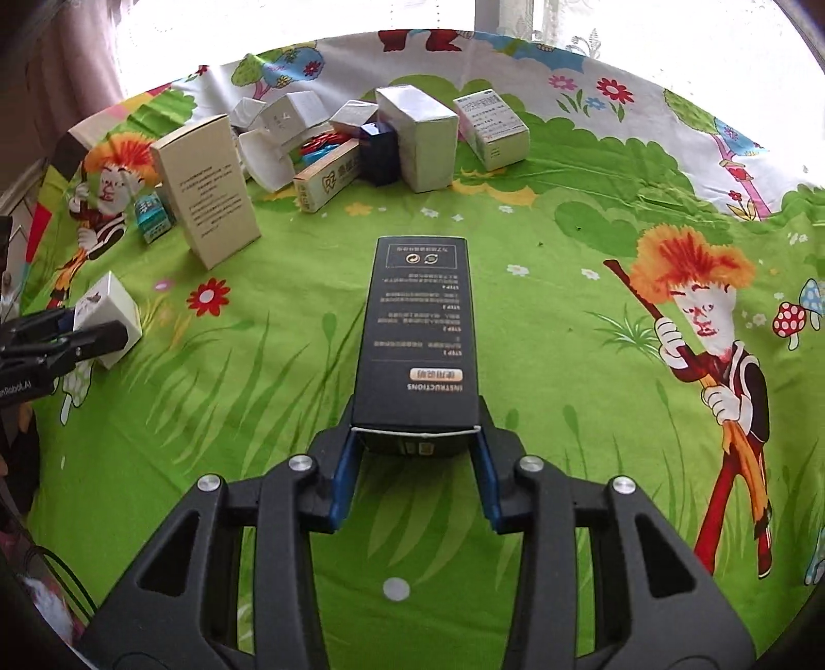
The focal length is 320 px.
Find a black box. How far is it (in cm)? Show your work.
Pixel: (416, 382)
Edges: (361, 346), (475, 346)
Span in the image = 475 - 361 = 114 px
Real span ≈ 3.7 cm
Depth = focal length · real span / span in the image = 320 · 3.7 / 114 = 10.4 cm
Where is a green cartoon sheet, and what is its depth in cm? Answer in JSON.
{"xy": [242, 364], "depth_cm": 14.3}
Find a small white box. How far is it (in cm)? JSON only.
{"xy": [425, 127], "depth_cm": 18.9}
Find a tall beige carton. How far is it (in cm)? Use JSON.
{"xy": [196, 159], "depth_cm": 13.7}
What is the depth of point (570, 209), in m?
0.22
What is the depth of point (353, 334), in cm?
15.4
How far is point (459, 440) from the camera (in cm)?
9.2
